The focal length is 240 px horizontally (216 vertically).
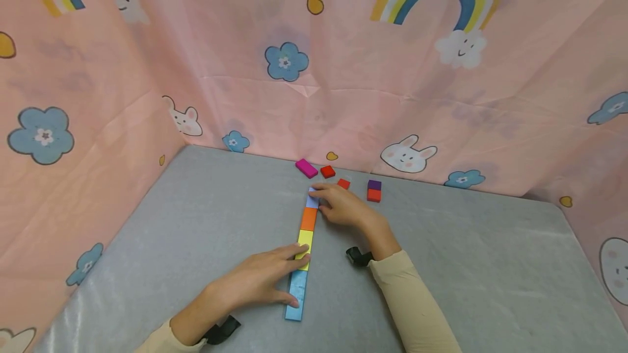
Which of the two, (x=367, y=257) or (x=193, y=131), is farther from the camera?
(x=193, y=131)

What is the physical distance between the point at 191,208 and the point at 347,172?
39.3 centimetres

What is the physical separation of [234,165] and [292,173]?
0.158m

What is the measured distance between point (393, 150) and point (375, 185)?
10.5 cm

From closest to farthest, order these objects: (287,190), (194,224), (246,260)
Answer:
1. (246,260)
2. (194,224)
3. (287,190)

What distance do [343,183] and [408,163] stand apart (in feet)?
0.576

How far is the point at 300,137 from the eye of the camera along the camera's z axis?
1.963 ft

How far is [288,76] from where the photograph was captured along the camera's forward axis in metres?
0.488

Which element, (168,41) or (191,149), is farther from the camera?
(191,149)

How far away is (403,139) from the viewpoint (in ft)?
1.807

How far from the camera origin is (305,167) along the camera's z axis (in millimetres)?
625

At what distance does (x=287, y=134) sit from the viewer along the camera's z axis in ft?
1.963

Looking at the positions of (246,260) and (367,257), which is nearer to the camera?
(246,260)

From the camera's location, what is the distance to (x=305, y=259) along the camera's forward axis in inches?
18.32

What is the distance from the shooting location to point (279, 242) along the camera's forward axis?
1.649ft

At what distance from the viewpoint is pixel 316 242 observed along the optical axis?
50.6cm

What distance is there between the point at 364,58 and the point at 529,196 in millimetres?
590

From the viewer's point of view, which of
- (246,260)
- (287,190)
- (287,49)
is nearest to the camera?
(246,260)

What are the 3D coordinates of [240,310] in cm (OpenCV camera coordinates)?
(-11.7, 26.7, 42.6)

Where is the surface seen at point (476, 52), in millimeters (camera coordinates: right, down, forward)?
(289, -231, 399)

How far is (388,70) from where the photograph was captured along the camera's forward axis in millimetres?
444

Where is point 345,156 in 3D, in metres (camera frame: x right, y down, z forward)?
(0.104, -0.058, 0.617)

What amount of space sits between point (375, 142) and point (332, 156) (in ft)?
0.392
